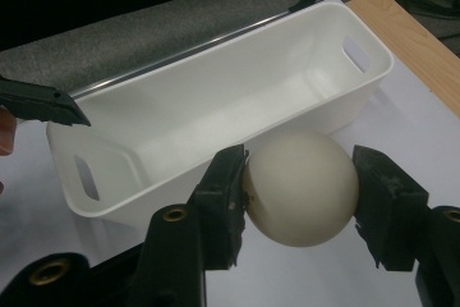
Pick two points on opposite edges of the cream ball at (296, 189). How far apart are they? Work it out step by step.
True size: about 3.6 cm
Edges: (245, 189), (358, 189)
Apparent size = 358 - 245 = 113 px
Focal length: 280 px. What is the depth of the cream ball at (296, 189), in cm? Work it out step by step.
Depth = focal length * true size / apparent size = 280 * 3.6 / 113 = 8.9 cm
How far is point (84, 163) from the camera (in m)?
0.25
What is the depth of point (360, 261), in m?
0.26
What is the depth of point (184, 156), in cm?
30.1
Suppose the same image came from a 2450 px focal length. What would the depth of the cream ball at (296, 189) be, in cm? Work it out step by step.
Depth = focal length * true size / apparent size = 2450 * 3.6 / 113 = 78.1 cm
